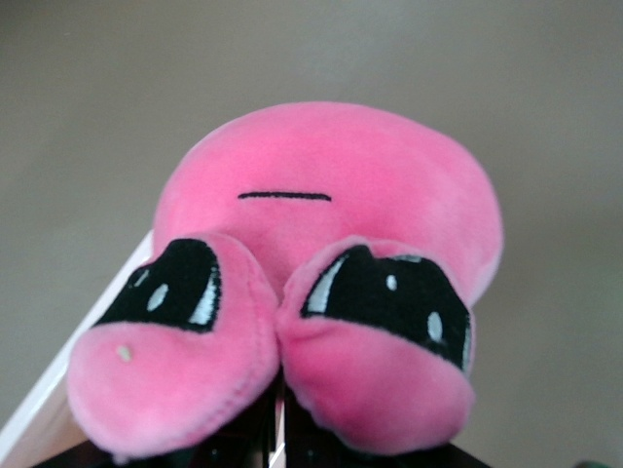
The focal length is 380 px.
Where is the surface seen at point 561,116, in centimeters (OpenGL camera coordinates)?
(31.8, 15.3, -47.9)

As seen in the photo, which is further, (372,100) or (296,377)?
(372,100)

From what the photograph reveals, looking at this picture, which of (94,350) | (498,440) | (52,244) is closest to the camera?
(94,350)

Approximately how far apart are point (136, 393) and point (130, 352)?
1.2cm

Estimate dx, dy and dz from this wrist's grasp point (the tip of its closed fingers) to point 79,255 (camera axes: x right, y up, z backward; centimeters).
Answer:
(-23.6, 3.8, -22.9)

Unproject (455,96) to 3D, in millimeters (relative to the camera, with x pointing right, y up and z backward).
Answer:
(175, 173, -465)

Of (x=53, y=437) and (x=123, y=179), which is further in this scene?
(x=123, y=179)

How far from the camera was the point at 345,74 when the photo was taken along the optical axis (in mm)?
451

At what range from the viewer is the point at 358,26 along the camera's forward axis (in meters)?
0.460

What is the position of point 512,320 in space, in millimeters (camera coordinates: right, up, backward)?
(234, -100, -442)

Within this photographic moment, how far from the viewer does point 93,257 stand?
15.54 inches

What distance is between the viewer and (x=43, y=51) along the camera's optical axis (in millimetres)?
412

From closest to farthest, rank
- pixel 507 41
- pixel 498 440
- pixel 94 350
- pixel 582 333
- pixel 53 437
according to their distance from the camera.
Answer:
pixel 94 350 < pixel 53 437 < pixel 498 440 < pixel 582 333 < pixel 507 41

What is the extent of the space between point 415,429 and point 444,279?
0.162ft

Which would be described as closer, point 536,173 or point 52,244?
point 52,244

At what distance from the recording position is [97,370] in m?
0.094

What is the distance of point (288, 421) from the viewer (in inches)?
4.26

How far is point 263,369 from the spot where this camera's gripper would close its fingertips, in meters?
0.057

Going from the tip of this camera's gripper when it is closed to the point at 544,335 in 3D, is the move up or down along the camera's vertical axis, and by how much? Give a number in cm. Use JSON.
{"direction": "down", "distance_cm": 6.0}

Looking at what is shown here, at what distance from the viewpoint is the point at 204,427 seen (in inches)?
3.37

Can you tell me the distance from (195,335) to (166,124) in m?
0.375

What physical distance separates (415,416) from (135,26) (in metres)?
0.494

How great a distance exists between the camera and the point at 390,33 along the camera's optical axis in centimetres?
46.4

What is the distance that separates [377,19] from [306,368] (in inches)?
18.76

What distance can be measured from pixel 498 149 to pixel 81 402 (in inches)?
19.39

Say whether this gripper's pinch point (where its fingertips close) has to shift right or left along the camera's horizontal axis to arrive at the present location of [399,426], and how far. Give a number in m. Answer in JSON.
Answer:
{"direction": "right", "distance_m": 0.033}

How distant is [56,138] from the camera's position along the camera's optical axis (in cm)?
40.3
